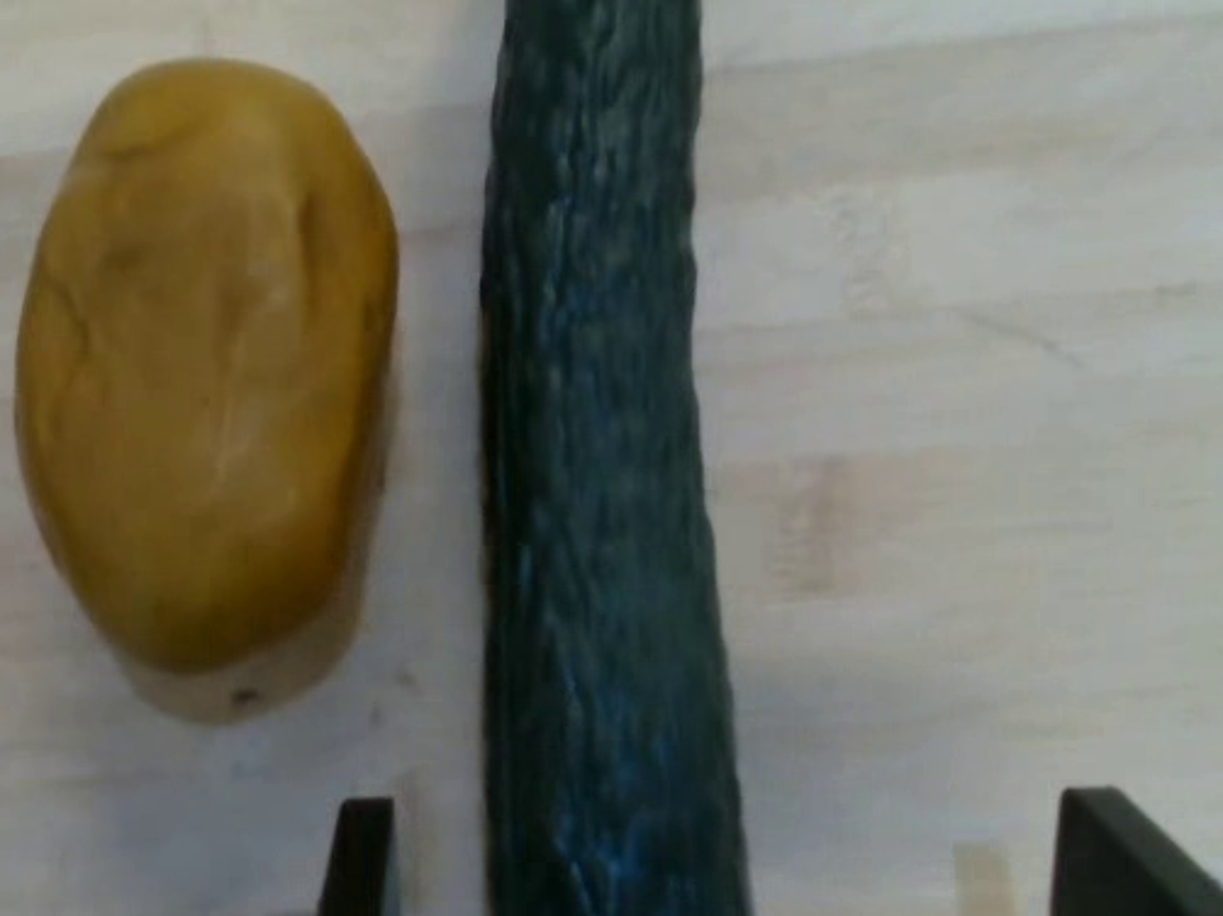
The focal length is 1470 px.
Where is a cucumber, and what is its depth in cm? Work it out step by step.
Position in the image: (605, 561)
Endpoints: (485, 544), (711, 530)
Apparent size = √((711 - 485)² + (544 - 530)²) = 226 px
True size ≈ 3.4 cm
Distance = focal length · true size / apparent size = 1470 · 3.4 / 226 = 22.1 cm
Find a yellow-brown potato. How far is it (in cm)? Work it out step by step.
Position in the image: (205, 366)
Endpoints: (158, 668), (243, 65)
Apparent size = √((243 - 158)² + (668 - 65)²) = 609 px
True size ≈ 9.0 cm
Distance = focal length · true size / apparent size = 1470 · 9.0 / 609 = 21.7 cm
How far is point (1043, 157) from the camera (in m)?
0.247
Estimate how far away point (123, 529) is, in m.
0.206
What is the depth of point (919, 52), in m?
0.254
